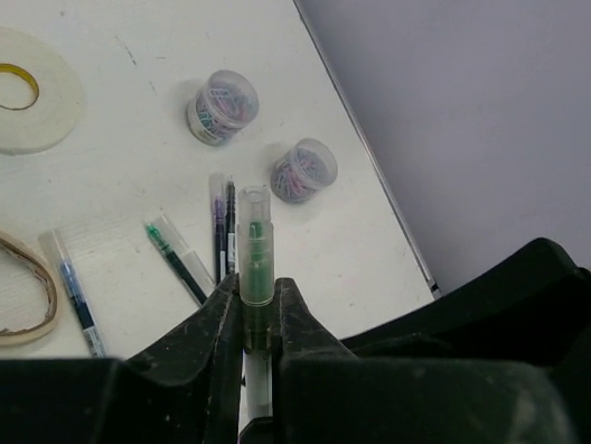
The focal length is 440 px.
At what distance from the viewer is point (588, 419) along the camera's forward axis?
117mm

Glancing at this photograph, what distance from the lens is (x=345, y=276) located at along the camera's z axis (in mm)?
532

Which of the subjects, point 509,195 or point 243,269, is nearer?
point 243,269

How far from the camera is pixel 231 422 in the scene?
4.10 inches

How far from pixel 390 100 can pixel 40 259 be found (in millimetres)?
496

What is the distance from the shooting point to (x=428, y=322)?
0.530 feet

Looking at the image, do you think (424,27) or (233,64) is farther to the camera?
(424,27)

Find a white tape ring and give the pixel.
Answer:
(6, 85)

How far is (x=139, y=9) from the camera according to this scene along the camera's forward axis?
0.461m

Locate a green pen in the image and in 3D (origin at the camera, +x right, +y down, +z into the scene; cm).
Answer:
[255,244], at (-1.1, 0.6, 11.8)

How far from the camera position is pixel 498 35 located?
522 mm

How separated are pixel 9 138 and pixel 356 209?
0.391 meters

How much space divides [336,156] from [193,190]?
8.64 inches

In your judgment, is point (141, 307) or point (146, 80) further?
point (146, 80)

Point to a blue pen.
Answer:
[73, 289]

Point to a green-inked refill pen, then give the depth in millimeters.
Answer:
[176,258], 399 millimeters

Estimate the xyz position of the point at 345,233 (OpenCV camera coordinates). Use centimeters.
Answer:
(6.2, 1.5, 55.2)

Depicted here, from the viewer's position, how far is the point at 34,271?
331 millimetres

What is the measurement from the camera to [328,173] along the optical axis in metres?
0.492

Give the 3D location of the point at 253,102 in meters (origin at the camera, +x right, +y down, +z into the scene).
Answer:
(-0.043, -0.121, 0.452)

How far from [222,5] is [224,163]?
0.211m
